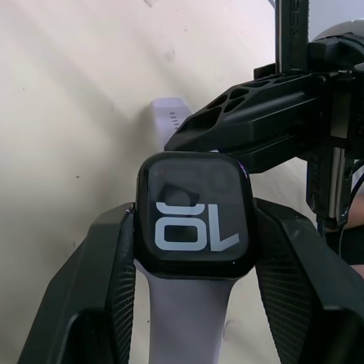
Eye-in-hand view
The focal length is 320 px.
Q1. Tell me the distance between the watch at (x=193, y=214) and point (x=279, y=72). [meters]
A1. 0.080 m.

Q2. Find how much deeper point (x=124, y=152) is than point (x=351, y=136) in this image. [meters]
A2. 0.042 m.

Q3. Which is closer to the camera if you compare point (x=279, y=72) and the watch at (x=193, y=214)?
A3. The watch at (x=193, y=214).

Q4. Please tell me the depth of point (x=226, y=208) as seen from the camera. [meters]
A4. 0.091 m.

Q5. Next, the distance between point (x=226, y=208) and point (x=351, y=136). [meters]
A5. 0.069 m.

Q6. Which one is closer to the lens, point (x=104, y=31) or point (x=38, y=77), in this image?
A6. Point (x=38, y=77).

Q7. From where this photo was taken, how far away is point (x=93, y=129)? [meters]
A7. 0.161 m.

